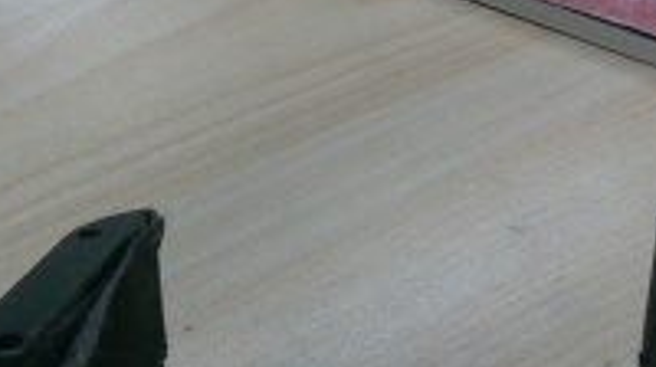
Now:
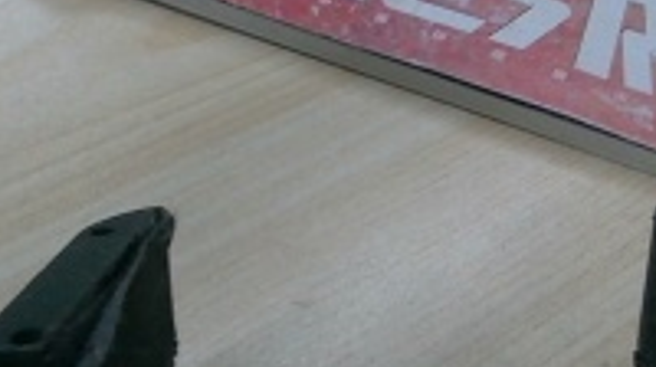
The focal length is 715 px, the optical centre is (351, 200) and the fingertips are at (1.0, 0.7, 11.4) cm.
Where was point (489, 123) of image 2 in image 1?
out of view
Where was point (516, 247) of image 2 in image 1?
out of view
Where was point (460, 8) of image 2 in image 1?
out of view
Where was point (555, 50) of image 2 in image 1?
out of view
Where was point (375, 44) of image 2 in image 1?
[575, 2]
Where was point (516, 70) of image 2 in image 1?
out of view
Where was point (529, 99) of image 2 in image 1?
out of view
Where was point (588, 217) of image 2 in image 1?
out of view
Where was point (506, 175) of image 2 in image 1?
out of view
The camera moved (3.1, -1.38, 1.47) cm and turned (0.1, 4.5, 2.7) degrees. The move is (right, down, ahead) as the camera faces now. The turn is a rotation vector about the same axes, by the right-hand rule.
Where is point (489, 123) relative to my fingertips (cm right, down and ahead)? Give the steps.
Same point in image 1: out of view, so can't triangulate
Depth by eye ≈ 15.3 cm
Right of the camera = (x − centre x) × depth / focal length = (489 − 351) × 15.3 / 715 = 3.0 cm
Down from the camera = (y − centre y) × depth / focal length = (123 − 200) × 15.3 / 715 = -1.6 cm
Offset = (right, down, depth) − fingertips = (3.0, -1.6, 15.3) − (1.0, 0.7, 11.4) = (2.0, -2.3, 3.9) cm
Would the fingertips close on that exact spot? no
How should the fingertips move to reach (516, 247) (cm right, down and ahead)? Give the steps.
Same point in image 1: out of view, so can't triangulate
Depth by eye ≈ 13.8 cm
Right of the camera = (x − centre x) × depth / focal length = (516 − 351) × 13.8 / 715 = 3.2 cm
Down from the camera = (y − centre y) × depth / focal length = (247 − 200) × 13.8 / 715 = 0.9 cm
Offset = (right, down, depth) − fingertips = (3.2, 0.9, 13.8) − (1.0, 0.7, 11.4) = (2.2, 0.2, 2.4) cm
Would the fingertips close on that exact spot? no
